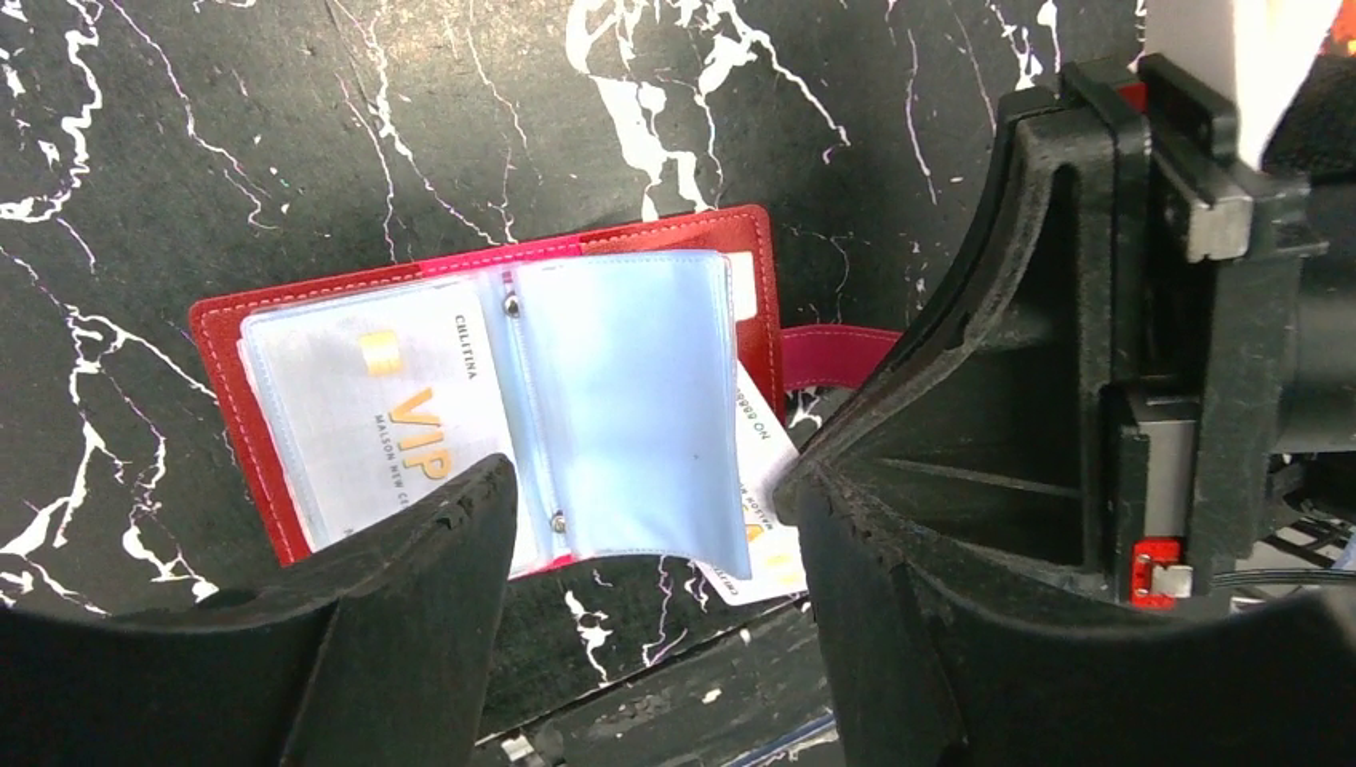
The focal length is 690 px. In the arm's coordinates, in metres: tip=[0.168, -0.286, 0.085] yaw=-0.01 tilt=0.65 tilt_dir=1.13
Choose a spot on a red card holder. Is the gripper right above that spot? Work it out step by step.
Red card holder: at (731, 230)
Going straight down, the gripper lands at: (606, 407)
Offset right in the picture ≈ 0.045 m
Offset up in the picture ≈ 0.045 m
Picture right, in the arm's axes = (cos(yaw), sin(yaw)) = (cos(-0.01), sin(-0.01)) = (1.000, -0.010)
Picture up, in the arm's axes = (-sin(yaw), cos(yaw)) = (0.010, 1.000)
Move = offset right × picture right + offset up × picture up = 0.045 × (1.000, -0.010) + 0.045 × (0.010, 1.000) = (0.045, 0.045) m
New position = tip + move = (0.168, -0.286) + (0.045, 0.045) = (0.213, -0.241) m
Distance to move = √(0.045² + 0.045²) = 0.064 m
Lined up (within 0.02 m)? 0.064 ≥ 0.02, so no
